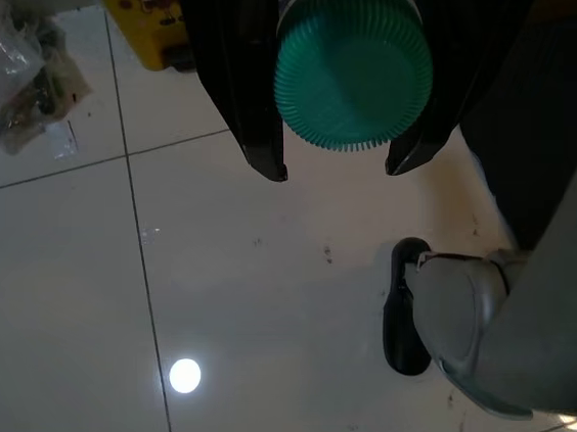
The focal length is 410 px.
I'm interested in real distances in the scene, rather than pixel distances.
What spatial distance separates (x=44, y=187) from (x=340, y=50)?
720mm

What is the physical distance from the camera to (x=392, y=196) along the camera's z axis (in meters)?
0.644

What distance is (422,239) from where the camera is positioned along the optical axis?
62.6 centimetres

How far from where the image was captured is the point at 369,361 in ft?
1.914

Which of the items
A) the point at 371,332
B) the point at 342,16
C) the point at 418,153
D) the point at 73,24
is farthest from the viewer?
the point at 73,24

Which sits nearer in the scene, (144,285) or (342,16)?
(342,16)

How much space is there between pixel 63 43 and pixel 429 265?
73.4cm

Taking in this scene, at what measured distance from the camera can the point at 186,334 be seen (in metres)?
0.602

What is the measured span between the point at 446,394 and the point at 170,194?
0.517 m

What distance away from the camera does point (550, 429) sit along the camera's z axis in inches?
21.70

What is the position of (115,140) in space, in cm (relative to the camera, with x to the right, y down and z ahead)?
(-28.8, -12.6, 68.1)

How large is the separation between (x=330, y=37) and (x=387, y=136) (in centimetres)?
2.1

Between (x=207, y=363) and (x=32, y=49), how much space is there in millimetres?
544

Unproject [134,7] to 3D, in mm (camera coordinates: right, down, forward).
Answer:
(-218, -296, 578)

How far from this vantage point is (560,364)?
0.198 m

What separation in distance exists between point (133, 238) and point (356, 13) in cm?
63.2

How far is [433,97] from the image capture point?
0.080 meters

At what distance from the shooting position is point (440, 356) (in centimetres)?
31.9

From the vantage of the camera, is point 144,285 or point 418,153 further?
point 144,285

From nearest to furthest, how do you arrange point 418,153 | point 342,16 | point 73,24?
point 342,16, point 418,153, point 73,24

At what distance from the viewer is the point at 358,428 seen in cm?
55.7

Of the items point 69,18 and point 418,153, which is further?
point 69,18

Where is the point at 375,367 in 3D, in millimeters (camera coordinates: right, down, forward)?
(127, 221, 581)
